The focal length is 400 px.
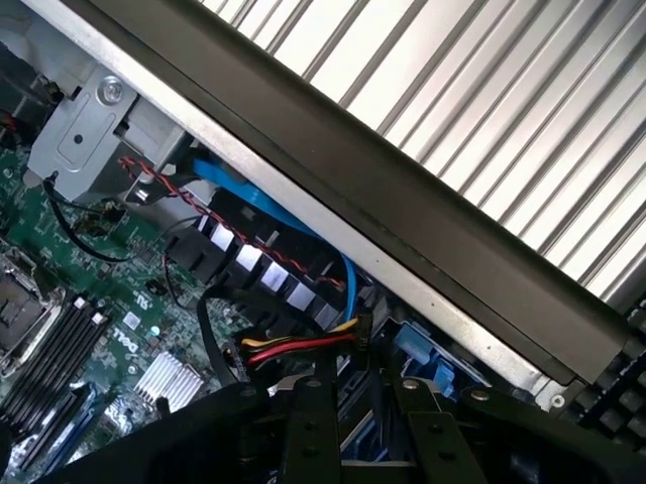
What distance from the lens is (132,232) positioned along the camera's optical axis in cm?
34.0

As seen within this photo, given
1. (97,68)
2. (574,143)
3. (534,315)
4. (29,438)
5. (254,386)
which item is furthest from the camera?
(29,438)

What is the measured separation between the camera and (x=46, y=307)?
1.141 ft

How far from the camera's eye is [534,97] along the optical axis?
1.063ft

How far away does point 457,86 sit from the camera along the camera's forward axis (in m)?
0.33

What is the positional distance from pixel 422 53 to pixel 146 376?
0.36 metres

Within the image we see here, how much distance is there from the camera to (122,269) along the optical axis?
34.2 centimetres

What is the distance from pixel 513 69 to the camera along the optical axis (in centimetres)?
32.5

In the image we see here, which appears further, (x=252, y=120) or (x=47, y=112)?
(x=47, y=112)

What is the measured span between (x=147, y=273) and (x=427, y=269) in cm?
26.4

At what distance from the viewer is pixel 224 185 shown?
0.18 m

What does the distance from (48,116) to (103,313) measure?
0.17 metres

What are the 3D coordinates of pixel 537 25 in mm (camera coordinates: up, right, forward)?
(182, 177, 323)

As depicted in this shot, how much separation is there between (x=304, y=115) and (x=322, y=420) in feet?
0.40

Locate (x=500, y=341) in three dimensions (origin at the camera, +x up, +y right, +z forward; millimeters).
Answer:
(-38, 71, 158)

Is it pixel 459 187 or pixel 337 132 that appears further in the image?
pixel 459 187

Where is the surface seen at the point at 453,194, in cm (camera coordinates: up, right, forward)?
(2.2, 5.4, 16.4)

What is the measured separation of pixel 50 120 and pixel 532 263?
0.955 feet

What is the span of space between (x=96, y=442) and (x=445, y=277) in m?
0.36

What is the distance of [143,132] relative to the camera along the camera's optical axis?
248mm

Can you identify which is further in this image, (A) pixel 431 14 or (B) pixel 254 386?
(A) pixel 431 14

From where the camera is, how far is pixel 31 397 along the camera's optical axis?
353mm

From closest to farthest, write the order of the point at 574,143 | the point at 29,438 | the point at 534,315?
the point at 534,315, the point at 574,143, the point at 29,438
